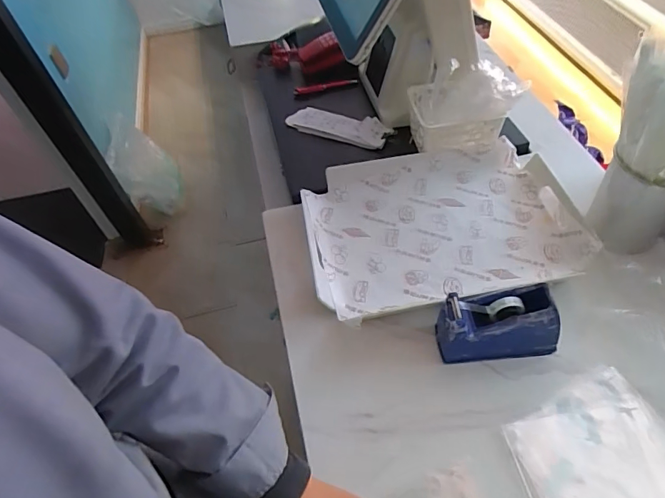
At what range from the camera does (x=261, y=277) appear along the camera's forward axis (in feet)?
5.695

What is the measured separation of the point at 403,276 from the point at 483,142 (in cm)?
26.5

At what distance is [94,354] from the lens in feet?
1.067

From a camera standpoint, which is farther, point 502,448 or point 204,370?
point 502,448

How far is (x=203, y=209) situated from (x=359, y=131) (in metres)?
1.364

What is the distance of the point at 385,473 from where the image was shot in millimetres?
468

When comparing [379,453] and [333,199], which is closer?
[379,453]

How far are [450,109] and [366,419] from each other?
0.475m

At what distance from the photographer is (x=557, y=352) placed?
1.713 ft

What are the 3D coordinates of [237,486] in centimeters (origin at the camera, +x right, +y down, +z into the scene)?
(-8.0, 20.2, 38.7)

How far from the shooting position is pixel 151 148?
1983mm

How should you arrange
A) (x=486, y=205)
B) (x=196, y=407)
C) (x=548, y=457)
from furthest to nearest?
(x=486, y=205)
(x=548, y=457)
(x=196, y=407)

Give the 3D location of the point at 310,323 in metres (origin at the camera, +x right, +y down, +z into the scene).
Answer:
(-0.027, 0.096, 0.578)

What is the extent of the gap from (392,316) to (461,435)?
163 millimetres

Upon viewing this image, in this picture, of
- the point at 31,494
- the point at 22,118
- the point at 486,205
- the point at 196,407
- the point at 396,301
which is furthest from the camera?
the point at 22,118

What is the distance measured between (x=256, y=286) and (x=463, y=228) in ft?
3.892

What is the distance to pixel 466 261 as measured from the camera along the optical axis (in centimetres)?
61.8

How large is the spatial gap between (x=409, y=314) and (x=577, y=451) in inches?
9.39

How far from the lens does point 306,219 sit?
2.128 feet

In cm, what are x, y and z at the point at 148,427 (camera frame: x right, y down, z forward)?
(-14.2, 13.9, 36.1)

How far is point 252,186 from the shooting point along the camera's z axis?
1950 millimetres

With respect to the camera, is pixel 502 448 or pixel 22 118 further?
pixel 22 118

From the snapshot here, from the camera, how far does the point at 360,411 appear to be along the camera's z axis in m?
0.505
